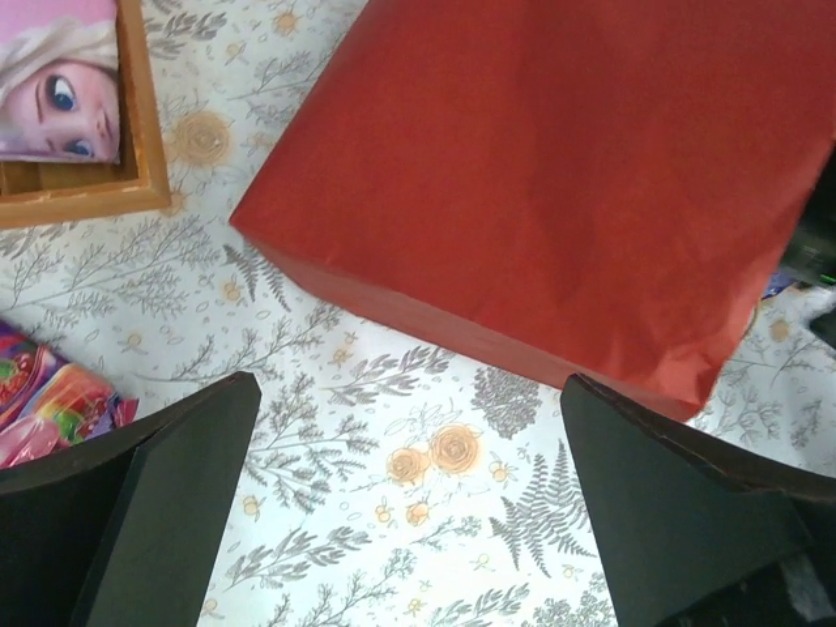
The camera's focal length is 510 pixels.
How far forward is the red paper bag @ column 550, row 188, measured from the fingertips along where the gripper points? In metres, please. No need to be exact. Something like 0.12m.
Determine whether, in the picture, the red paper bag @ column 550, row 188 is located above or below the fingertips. The red paper bag @ column 550, row 188 appears above the fingertips in the picture.
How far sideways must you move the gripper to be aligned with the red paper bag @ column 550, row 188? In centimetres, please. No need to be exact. Approximately 7cm right.
